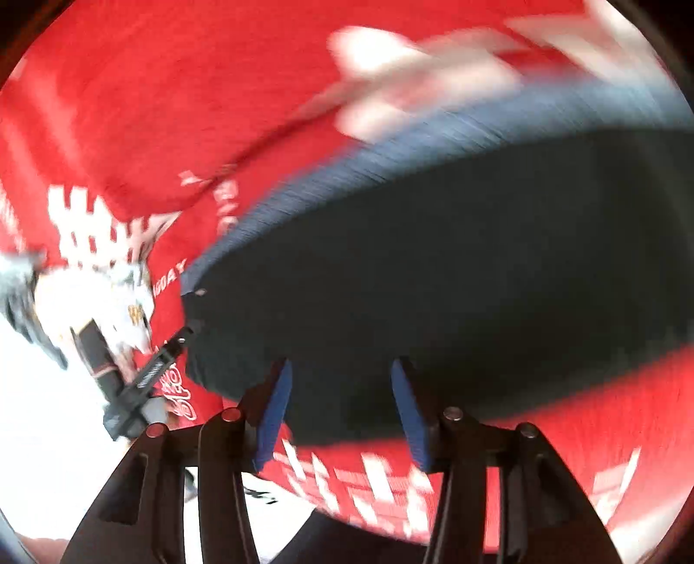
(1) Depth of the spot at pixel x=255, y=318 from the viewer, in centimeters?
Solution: roughly 26.1 centimeters
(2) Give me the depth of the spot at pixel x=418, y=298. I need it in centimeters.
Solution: roughly 16.3 centimeters
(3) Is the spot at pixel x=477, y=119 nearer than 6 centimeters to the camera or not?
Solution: nope
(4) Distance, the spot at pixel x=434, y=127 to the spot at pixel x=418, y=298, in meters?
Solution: roughly 0.114 meters
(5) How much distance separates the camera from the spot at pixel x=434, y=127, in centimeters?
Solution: roughly 14.3 centimeters
